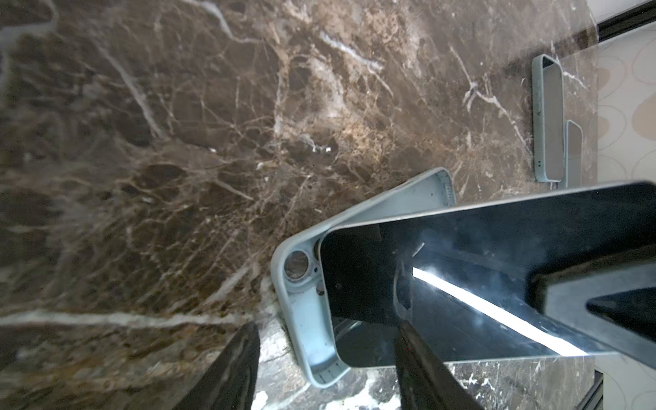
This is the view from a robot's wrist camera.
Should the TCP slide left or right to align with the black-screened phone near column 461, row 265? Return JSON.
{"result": "right"}
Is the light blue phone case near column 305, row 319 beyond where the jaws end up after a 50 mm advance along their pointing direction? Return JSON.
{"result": false}
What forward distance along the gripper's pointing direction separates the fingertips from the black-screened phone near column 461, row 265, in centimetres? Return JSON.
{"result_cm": 1.9}
